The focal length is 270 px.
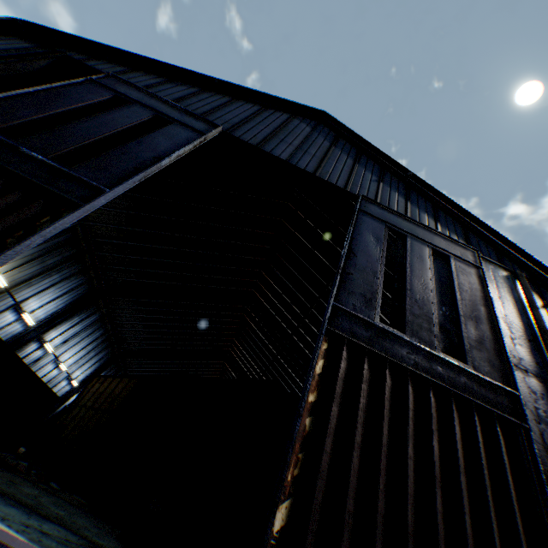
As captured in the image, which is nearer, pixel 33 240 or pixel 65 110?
pixel 33 240

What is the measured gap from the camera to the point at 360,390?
16.5 ft

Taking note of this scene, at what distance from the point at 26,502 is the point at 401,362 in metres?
7.62

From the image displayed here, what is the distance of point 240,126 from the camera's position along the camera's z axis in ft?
36.2

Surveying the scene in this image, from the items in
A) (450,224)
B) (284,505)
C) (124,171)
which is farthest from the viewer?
(450,224)

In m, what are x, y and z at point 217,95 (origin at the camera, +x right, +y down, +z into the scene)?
(-2.57, -8.05, 12.36)

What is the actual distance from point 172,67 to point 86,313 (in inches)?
816

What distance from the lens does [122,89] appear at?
32.0 ft

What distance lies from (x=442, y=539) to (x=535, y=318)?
7.32 metres

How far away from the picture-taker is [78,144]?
23.4 ft

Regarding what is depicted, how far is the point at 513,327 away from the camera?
25.8ft

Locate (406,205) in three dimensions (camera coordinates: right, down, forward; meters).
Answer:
(5.25, -2.70, 10.88)

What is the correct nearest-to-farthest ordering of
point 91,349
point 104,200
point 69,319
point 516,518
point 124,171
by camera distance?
1. point 516,518
2. point 104,200
3. point 124,171
4. point 69,319
5. point 91,349

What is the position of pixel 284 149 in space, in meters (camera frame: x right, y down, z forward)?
(0.43, -4.96, 10.90)

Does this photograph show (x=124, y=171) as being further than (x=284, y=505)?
Yes

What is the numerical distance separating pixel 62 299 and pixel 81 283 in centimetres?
162

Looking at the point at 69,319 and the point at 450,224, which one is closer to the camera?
the point at 450,224

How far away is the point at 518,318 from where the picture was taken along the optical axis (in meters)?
8.23

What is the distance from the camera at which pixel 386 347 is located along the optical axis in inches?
231

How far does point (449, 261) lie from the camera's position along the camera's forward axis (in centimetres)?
888

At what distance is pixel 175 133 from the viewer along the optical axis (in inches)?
352

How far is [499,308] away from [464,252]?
2.21 m

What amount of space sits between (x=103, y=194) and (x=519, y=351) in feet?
36.5
